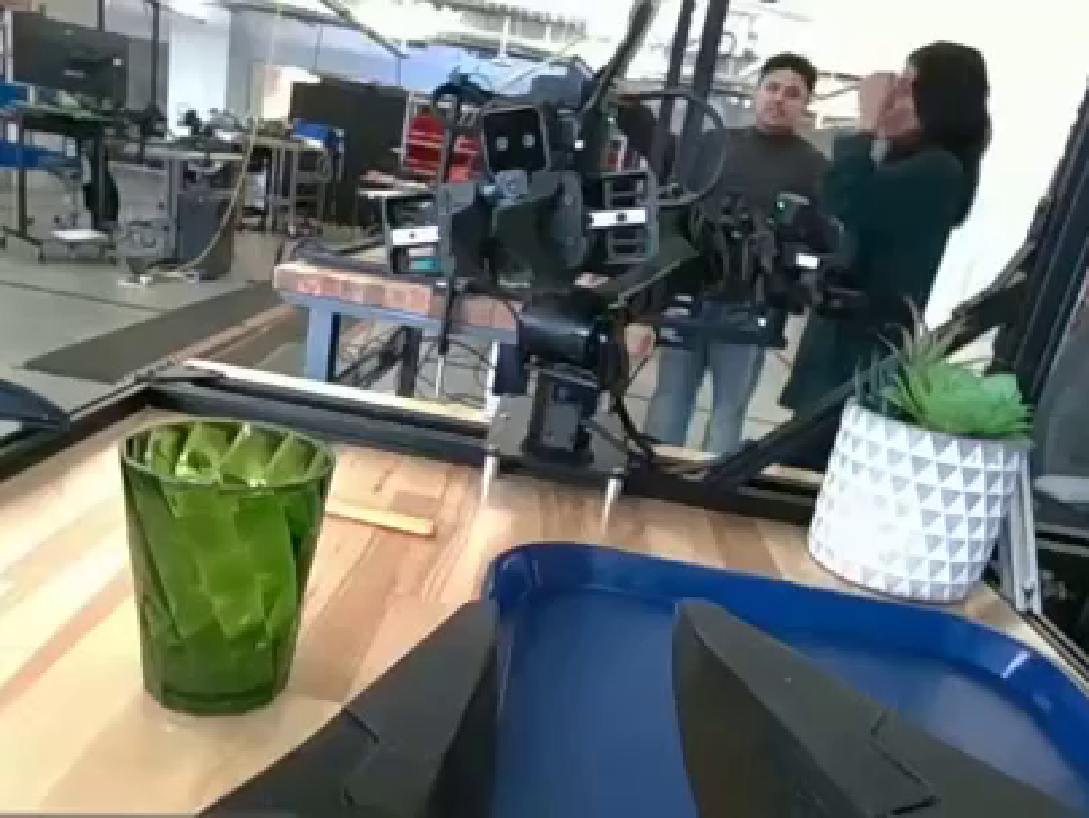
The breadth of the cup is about 72 millimeters.
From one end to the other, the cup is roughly 133 millimeters.
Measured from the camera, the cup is 371 millimeters away.
